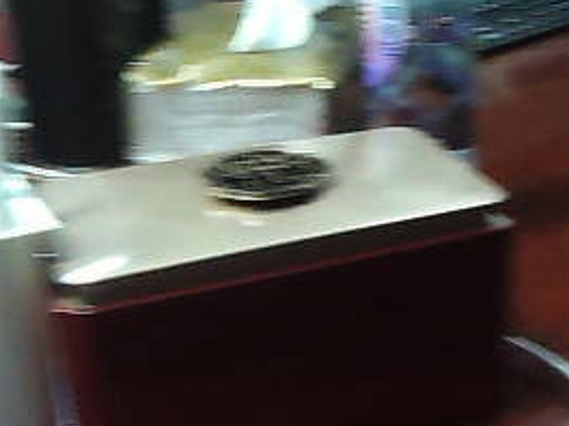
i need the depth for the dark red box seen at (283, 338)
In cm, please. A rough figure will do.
~33 cm
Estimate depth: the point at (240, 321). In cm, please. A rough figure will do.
~32 cm
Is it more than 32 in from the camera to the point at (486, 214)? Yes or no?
no
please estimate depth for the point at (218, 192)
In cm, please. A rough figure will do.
~34 cm
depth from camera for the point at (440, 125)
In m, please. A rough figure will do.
~0.49 m
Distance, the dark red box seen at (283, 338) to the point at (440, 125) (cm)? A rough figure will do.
~20 cm
